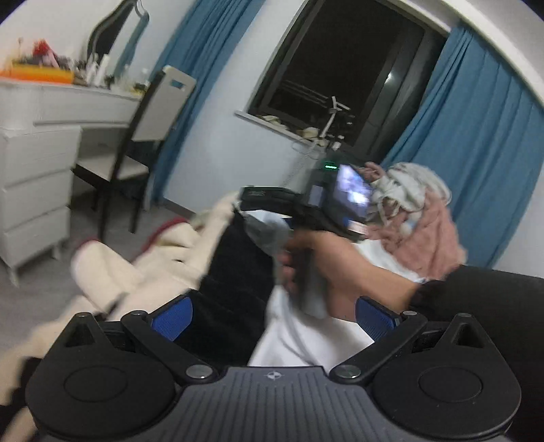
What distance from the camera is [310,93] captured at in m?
1.534

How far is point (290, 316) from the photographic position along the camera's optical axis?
275mm

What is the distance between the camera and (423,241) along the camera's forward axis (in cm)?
103.9

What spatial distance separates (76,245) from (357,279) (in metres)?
1.335

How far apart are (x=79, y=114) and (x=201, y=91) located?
95.0 centimetres

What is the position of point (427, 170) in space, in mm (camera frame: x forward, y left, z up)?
(1257, -897, 387)

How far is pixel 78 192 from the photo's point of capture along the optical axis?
1.275 metres

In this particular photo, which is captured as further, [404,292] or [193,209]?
[193,209]

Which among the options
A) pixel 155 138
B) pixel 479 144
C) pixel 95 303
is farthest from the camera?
pixel 479 144

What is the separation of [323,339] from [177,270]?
0.179m

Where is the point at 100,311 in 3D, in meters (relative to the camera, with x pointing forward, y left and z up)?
(0.200, 0.172, -0.074)

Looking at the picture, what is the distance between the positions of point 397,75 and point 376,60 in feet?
0.618

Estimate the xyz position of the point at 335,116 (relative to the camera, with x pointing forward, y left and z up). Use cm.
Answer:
(125.8, -33.5, 66.0)

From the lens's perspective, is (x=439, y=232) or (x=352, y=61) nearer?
(x=439, y=232)

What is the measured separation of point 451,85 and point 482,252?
1.339 m

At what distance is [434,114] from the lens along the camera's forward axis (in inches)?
51.47

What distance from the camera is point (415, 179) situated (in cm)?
120.8

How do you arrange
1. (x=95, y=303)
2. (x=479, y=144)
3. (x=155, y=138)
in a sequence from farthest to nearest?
(x=479, y=144) > (x=155, y=138) > (x=95, y=303)

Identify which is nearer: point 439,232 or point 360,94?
point 439,232

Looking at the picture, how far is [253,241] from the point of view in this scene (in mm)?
374

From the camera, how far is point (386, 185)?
3.829 ft

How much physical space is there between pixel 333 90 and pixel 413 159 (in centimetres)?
71.7

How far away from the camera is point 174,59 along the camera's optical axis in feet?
4.187
